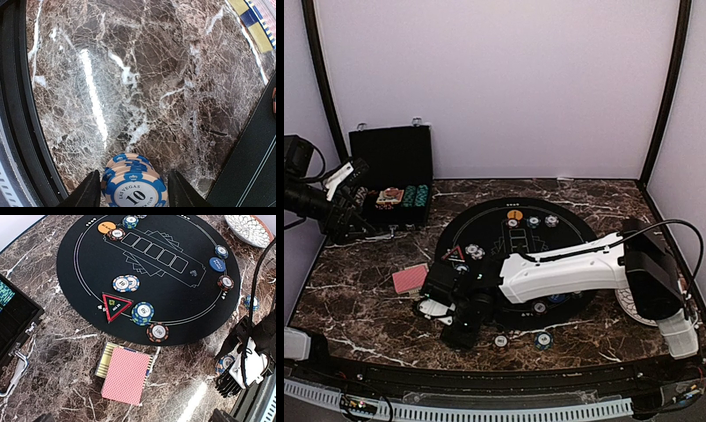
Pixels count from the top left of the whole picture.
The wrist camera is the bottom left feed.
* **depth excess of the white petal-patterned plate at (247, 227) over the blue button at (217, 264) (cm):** 9.5
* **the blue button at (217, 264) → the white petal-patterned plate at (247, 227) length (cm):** 28.2
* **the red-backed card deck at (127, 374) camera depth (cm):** 30.9
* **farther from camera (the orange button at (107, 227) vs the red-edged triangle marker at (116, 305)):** orange button
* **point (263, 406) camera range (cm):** 33.7
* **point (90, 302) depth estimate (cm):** 38.9
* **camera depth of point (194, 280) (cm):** 43.9
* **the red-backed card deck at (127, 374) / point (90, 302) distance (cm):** 17.1
